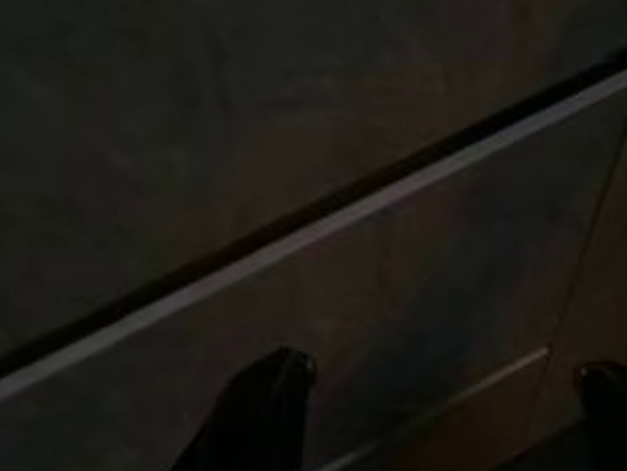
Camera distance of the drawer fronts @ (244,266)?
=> Approx. 278 millimeters.
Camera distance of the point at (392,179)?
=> Approx. 285 millimeters.
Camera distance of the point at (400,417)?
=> Approx. 467 millimeters.
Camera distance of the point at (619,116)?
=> Approx. 315 millimeters.
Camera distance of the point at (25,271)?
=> Approx. 230 millimeters.
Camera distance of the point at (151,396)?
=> Approx. 310 millimeters.
